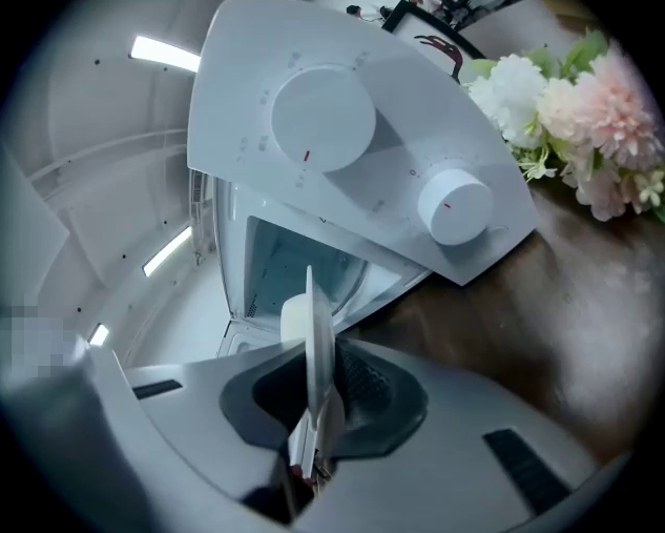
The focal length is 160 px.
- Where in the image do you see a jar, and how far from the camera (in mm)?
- No jar in view, so I can't say.
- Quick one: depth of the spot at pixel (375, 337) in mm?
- I'd estimate 253 millimetres.
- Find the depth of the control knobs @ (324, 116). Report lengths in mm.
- Looks like 41 millimetres.
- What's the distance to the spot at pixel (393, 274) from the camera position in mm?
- Around 198 millimetres.
